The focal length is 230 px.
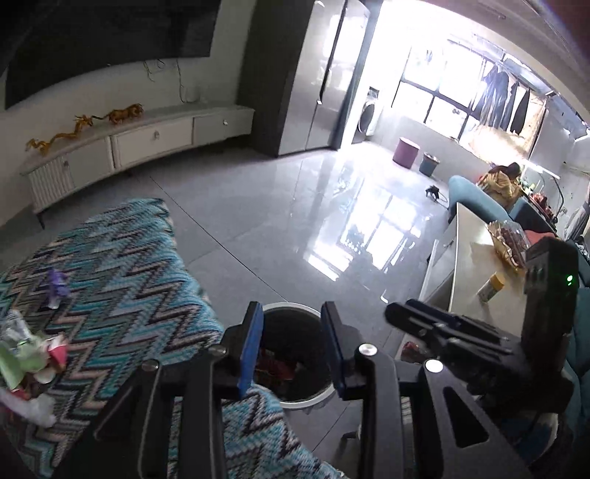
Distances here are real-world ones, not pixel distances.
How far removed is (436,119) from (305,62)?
8.345 feet

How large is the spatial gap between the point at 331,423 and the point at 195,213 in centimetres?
109.5

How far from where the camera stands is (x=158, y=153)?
1.227 meters

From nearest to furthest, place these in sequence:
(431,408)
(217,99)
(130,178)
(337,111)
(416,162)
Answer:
(431,408) → (130,178) → (217,99) → (337,111) → (416,162)

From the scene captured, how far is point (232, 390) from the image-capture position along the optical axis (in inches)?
2.48

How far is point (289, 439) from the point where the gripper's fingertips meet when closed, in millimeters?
155

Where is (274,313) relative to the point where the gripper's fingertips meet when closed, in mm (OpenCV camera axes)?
(-42, 119, 381)

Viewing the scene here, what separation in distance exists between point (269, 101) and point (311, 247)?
1274 millimetres

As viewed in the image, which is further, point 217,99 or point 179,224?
point 217,99

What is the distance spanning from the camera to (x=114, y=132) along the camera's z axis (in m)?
0.873

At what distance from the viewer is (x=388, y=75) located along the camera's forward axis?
2339mm

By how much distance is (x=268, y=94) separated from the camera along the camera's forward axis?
58.99 inches

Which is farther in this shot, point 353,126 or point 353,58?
point 353,126

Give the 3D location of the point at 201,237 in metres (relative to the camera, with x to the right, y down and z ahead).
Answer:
(-0.411, -0.049, 0.973)

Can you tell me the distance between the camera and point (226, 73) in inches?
56.57

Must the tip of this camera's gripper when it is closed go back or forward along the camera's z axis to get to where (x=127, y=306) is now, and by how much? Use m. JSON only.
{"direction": "forward", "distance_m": 0.087}

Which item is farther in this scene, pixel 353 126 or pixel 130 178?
pixel 353 126

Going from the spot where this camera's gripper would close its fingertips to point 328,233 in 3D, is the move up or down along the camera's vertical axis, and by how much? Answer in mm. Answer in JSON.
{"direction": "up", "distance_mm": 110}

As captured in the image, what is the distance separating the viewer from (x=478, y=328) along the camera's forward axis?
0.141 meters

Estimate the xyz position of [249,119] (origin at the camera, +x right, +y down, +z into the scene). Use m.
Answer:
(-0.358, -1.074, 1.663)

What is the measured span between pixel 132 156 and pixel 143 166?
25.1 cm

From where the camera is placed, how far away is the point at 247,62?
1.437 m

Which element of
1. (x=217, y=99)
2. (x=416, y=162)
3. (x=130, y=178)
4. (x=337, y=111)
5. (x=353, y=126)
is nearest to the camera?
(x=130, y=178)

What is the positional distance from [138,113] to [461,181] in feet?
8.470

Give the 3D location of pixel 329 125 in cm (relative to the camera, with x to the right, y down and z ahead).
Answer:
(37.8, -125.3, 205.0)

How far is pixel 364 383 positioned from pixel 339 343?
0.84 inches

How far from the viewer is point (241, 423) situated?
16.4 centimetres
